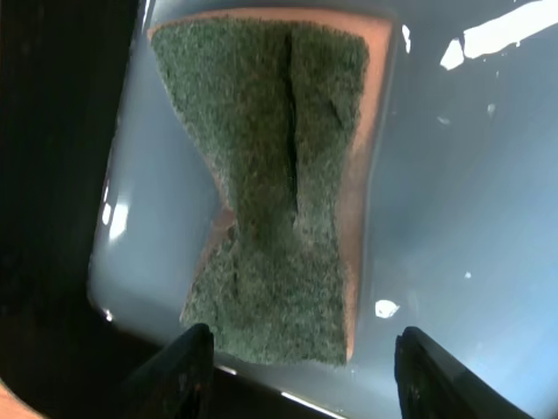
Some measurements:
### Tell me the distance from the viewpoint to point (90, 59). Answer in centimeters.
9

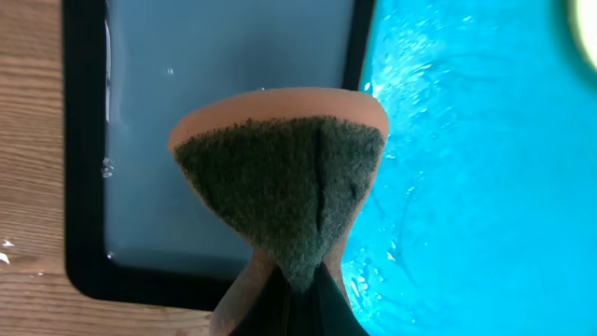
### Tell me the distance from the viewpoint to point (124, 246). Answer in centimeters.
25

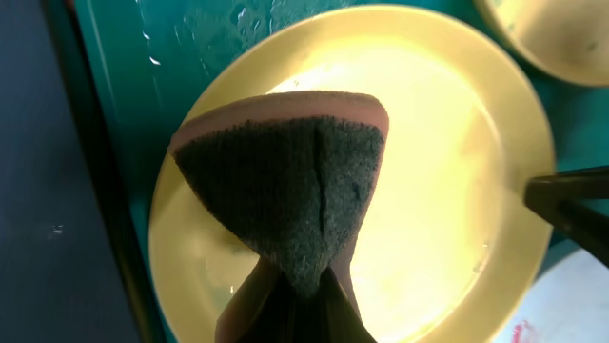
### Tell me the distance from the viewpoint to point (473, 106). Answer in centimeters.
15

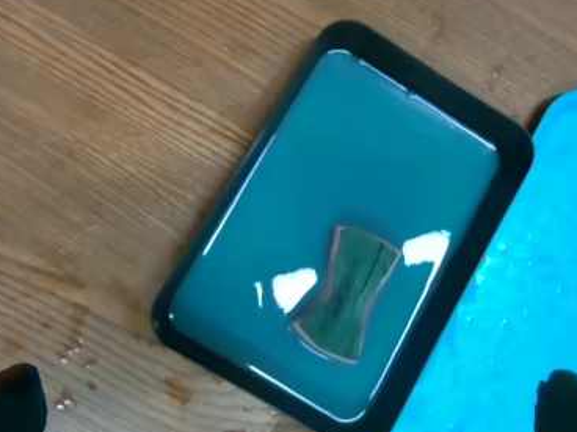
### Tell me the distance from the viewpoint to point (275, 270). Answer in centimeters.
39

